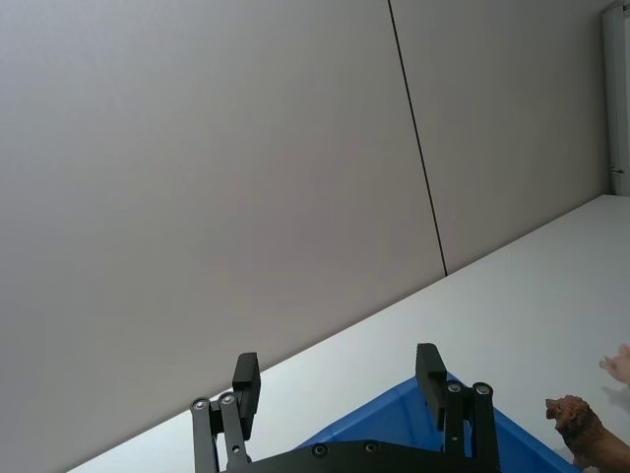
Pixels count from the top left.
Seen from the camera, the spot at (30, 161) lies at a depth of 422 millimetres.
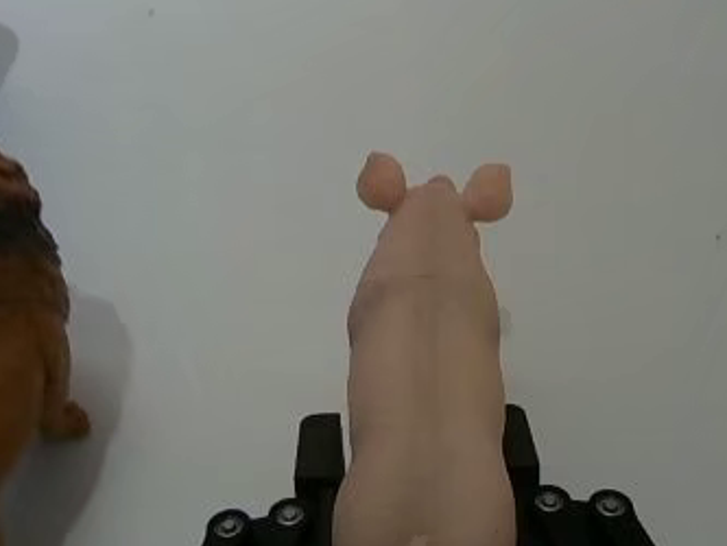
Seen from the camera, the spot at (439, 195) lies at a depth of 171 millimetres.
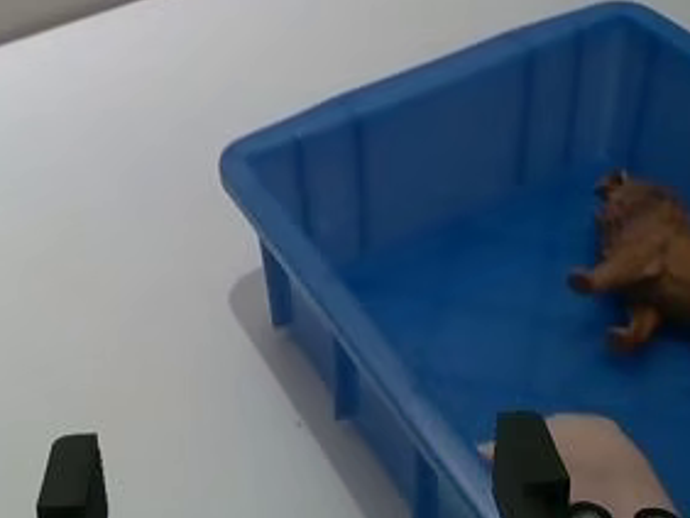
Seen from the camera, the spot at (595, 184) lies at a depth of 395 millimetres.
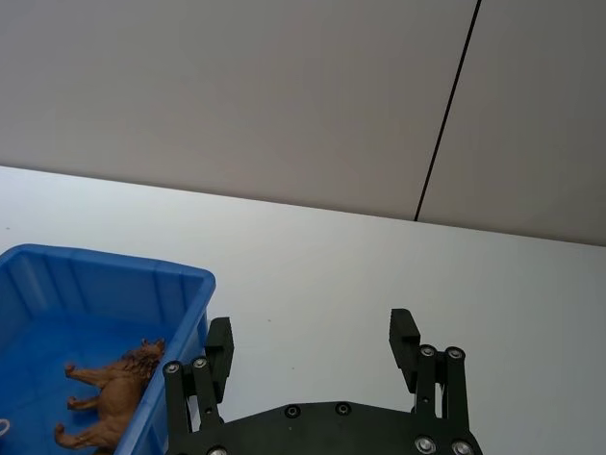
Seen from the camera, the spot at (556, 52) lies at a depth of 403 millimetres.
